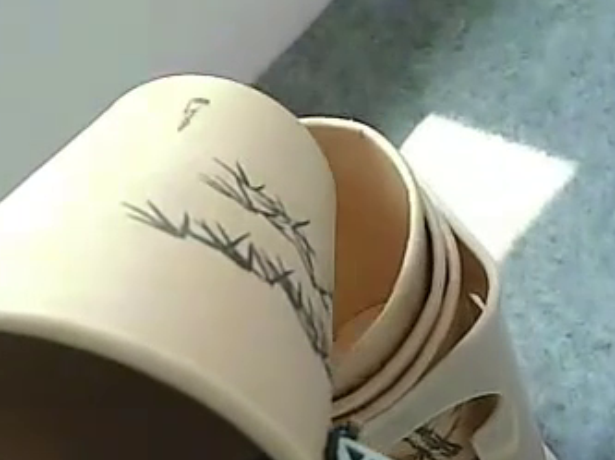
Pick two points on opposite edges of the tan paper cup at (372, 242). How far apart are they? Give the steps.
Actual span: about 5.7 cm
Opposite edges: (359, 122), (385, 360)
Span in pixels = sqrt((385 - 359)^2 + (360 - 122)^2) = 239 px
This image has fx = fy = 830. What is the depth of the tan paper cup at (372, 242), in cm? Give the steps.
Depth = focal length * actual span / span in pixels = 830 * 5.7 / 239 = 19.8 cm
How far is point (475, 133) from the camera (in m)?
0.429
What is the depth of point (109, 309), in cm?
9.8
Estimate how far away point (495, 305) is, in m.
0.196
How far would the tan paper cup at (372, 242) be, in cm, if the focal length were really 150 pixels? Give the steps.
Depth = focal length * actual span / span in pixels = 150 * 5.7 / 239 = 3.6 cm
